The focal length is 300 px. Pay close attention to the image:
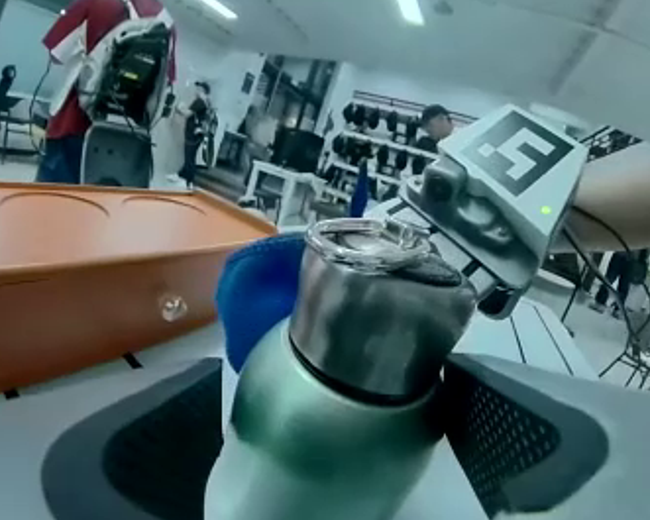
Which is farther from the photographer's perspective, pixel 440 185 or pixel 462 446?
pixel 440 185

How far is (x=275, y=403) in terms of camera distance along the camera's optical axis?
0.07 metres

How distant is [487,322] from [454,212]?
35.3 centimetres

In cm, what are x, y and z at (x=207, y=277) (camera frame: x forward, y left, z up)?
(22.9, 9.2, -1.5)

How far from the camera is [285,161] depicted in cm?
321.3

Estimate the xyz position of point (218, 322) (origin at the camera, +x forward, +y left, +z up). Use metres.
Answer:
(0.262, 0.094, -0.057)

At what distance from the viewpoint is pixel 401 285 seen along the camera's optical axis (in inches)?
2.41

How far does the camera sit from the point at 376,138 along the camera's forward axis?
10.970 ft

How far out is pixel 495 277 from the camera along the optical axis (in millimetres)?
155

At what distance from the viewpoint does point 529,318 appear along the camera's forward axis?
50.4 centimetres

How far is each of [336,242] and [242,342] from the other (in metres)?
0.11

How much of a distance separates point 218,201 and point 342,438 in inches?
11.88

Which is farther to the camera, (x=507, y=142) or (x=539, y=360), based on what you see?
(x=539, y=360)

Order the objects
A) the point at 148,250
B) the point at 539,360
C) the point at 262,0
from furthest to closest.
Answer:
the point at 262,0 > the point at 539,360 > the point at 148,250

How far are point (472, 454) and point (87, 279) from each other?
191 millimetres

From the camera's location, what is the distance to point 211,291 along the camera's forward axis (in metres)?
0.24

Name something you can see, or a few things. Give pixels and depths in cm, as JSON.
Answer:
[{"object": "metal bottle", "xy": [346, 371], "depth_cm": 6.9}]

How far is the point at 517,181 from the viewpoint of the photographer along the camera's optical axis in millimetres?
143
